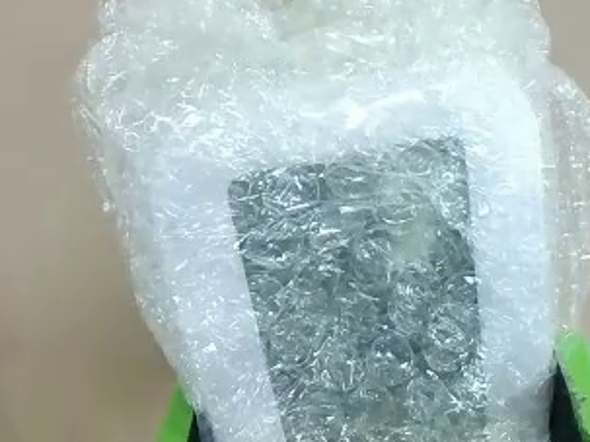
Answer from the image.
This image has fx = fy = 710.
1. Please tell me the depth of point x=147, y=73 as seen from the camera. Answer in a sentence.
The camera is 0.105 meters from point x=147, y=73.
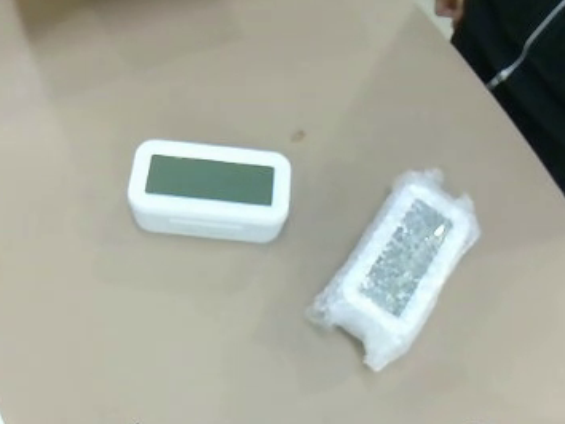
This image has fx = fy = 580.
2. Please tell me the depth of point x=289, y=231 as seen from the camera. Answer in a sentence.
The camera is 0.528 meters from point x=289, y=231.
